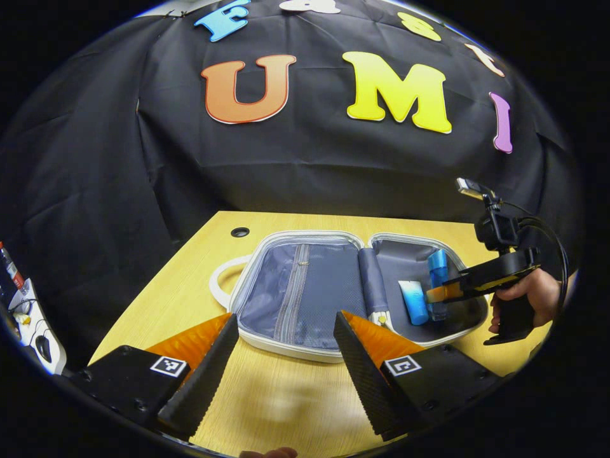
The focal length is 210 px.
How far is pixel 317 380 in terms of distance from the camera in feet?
0.65

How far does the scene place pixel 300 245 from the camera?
1.366 ft

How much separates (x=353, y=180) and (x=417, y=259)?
1.060 ft

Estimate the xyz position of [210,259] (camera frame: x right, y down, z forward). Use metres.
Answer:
(-0.221, 0.081, 0.437)

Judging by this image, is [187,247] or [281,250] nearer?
[281,250]

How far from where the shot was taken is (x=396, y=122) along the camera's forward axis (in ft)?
1.59

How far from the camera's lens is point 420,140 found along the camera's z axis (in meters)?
0.50

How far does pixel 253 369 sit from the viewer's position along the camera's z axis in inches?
8.25

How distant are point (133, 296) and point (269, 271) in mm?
691

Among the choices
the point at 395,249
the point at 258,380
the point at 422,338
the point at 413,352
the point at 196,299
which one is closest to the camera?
the point at 413,352

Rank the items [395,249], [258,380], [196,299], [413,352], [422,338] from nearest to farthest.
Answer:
[413,352] → [258,380] → [422,338] → [196,299] → [395,249]

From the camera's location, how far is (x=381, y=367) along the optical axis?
69 mm

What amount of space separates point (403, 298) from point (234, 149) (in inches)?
24.94

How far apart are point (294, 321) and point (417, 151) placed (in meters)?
0.61

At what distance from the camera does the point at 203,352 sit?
8.0 cm

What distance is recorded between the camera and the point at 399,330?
26.8 cm

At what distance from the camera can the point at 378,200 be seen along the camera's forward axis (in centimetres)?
62.8

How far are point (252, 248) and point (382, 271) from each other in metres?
0.31

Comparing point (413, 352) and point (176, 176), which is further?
point (176, 176)

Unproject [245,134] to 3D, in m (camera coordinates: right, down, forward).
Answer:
(-0.175, -0.328, 0.539)

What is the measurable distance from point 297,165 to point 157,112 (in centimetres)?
55.3

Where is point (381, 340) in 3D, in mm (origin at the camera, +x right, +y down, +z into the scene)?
(47, 75, 98)

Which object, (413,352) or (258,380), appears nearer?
(413,352)
